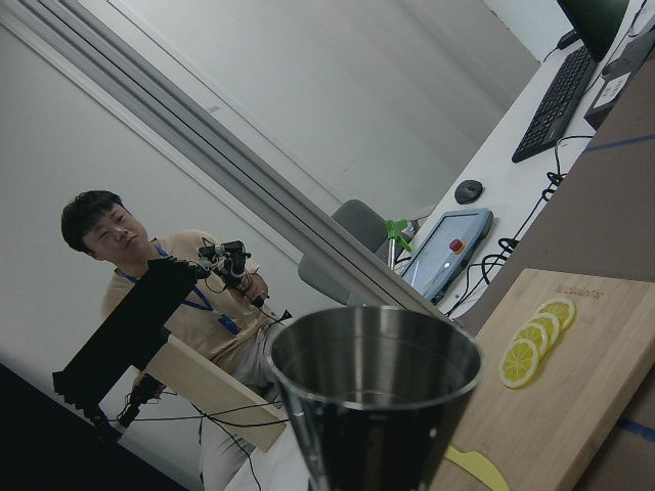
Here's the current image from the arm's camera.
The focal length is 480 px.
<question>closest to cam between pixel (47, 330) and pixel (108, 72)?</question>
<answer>pixel (108, 72)</answer>
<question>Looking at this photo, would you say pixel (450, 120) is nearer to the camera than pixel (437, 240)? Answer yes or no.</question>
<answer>no</answer>
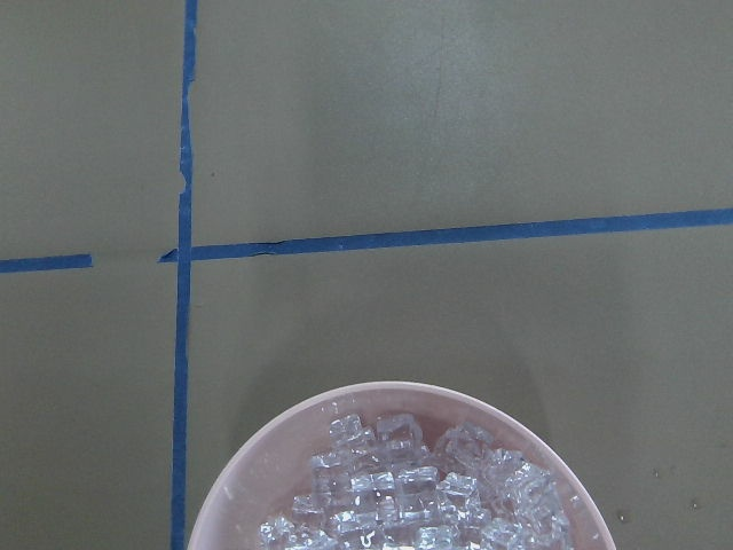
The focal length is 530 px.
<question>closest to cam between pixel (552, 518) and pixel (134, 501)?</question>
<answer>pixel (552, 518)</answer>
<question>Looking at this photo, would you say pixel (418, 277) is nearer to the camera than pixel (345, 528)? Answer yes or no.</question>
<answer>no</answer>
